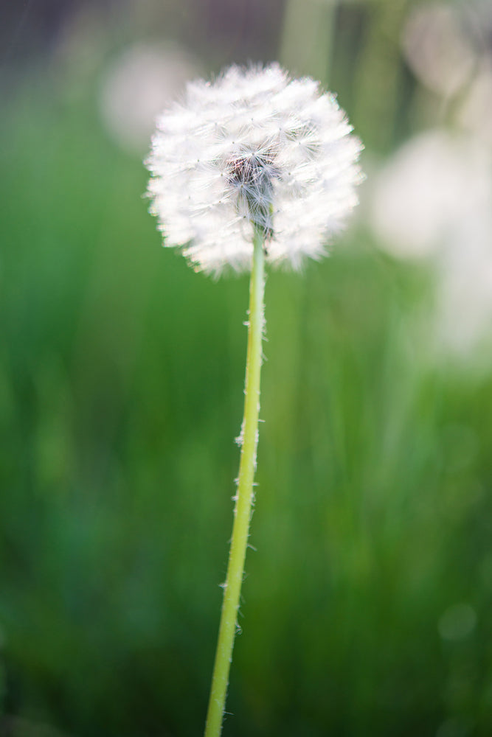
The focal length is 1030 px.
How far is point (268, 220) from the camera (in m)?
0.200
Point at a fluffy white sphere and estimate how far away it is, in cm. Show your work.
Location: (253, 169)
Edges: (150, 208), (350, 132)
Size in the image = √((350 - 150)² + (208 - 132)²) = 214 px
Real size ≈ 4.4 cm
Distance = focal length × real size / size in the image = 1030 × 4.4 / 214 = 21.2 cm
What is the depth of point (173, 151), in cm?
21.6
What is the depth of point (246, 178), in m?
0.207
